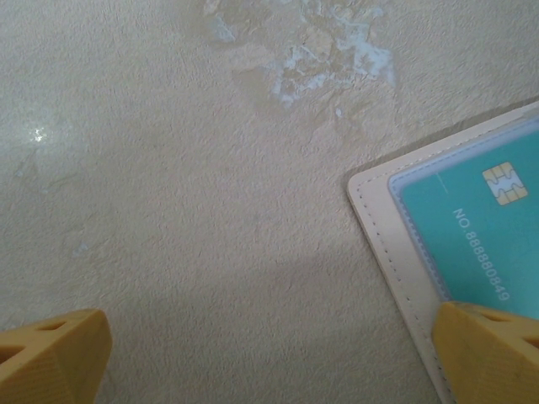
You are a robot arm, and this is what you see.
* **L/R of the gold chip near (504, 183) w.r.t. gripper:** Right
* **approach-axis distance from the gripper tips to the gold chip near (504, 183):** 0.022 m
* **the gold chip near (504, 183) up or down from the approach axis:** Up
